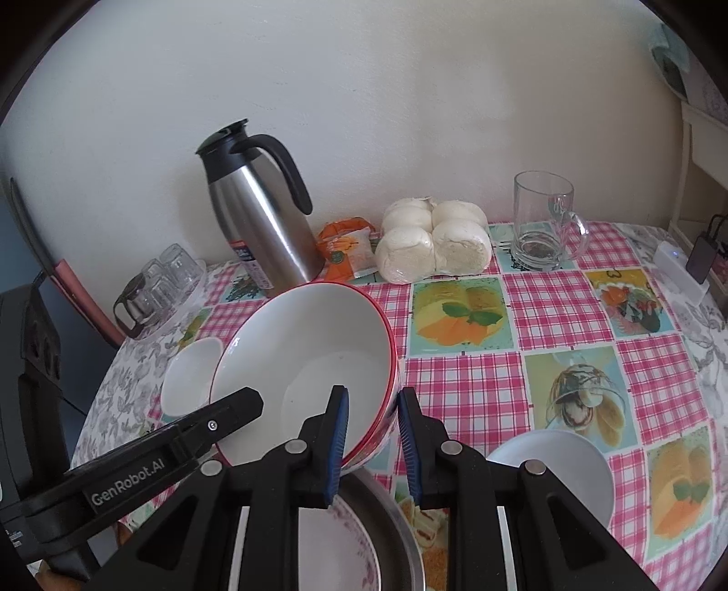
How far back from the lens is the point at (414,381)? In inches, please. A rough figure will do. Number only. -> 11
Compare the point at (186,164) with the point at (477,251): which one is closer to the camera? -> point at (477,251)
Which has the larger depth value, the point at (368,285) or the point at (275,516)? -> point at (368,285)
